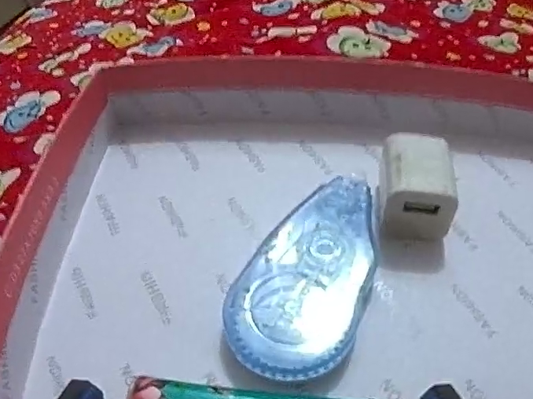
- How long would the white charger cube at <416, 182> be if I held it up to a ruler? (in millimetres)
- 38 mm.
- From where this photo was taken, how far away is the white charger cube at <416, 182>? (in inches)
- 6.0 in.
